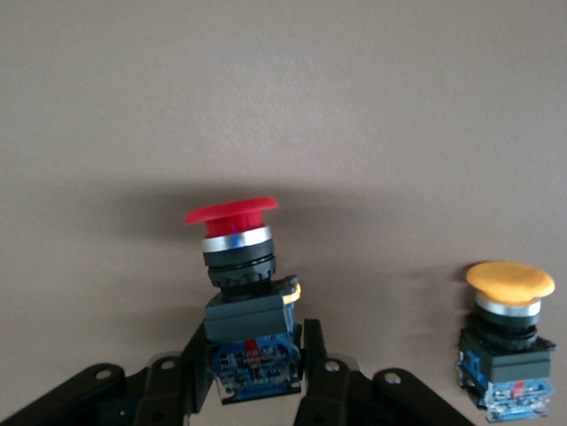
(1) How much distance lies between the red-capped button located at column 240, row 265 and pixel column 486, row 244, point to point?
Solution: The distance is about 146 mm.
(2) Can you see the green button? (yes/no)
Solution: No
